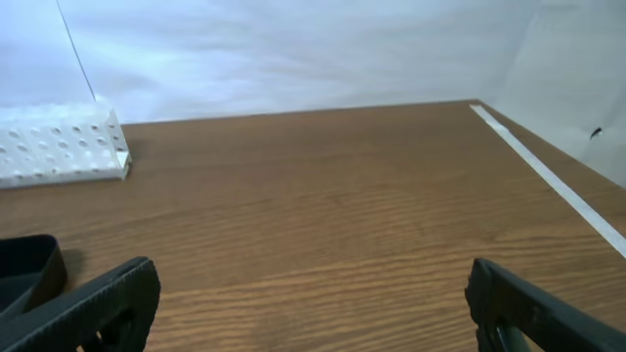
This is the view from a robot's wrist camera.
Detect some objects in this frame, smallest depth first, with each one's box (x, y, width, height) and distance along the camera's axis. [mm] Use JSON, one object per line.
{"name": "black plastic bin", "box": [0, 235, 67, 89], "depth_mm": 305}
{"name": "white perforated basket", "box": [0, 103, 131, 86], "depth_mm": 392}

